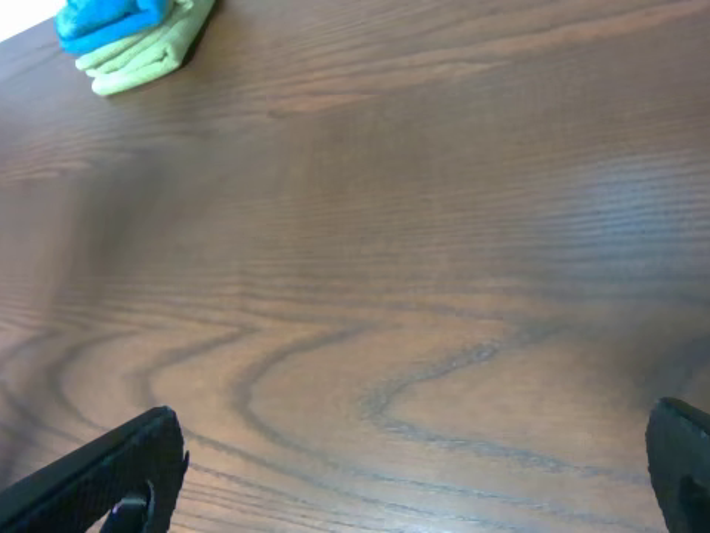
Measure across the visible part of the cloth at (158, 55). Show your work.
Actual span ≈ 4.7 cm
Edges: (144, 31), (168, 72)
Span in pixels = √((168 − 144)² + (72 − 31)²) = 48 px
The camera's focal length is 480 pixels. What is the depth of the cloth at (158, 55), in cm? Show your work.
Depth = focal length × actual span / span in pixels = 480 × 4.7 / 48 = 47.0 cm
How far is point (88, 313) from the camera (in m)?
0.40
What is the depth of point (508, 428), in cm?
22.5
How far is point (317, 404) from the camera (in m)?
0.27
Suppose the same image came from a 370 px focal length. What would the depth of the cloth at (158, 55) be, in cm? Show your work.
Depth = focal length × actual span / span in pixels = 370 × 4.7 / 48 = 36.2 cm
